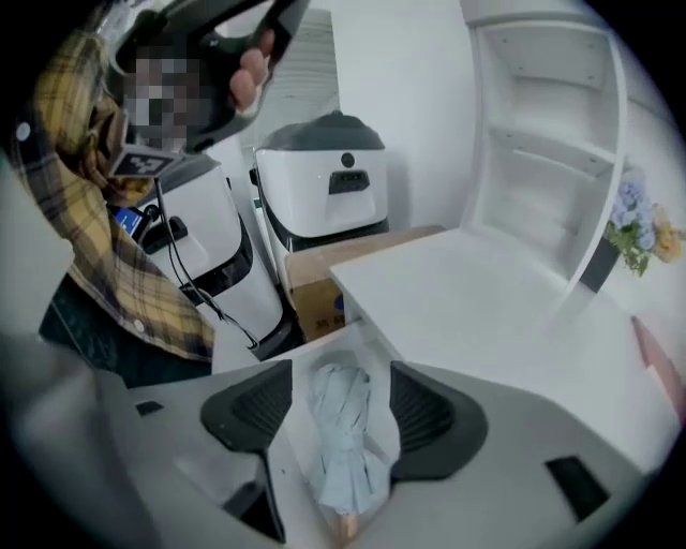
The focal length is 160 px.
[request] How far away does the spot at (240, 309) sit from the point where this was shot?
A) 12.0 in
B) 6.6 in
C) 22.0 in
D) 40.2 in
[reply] C)
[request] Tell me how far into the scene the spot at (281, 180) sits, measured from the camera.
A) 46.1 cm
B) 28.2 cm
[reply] A)
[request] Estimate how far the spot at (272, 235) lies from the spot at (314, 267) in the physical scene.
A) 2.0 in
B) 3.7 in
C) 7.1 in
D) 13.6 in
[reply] D)
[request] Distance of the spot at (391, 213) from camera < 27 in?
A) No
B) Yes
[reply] A)
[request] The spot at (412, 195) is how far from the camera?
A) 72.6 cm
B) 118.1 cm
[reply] A)
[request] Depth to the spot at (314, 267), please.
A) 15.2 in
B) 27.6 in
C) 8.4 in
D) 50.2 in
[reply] A)
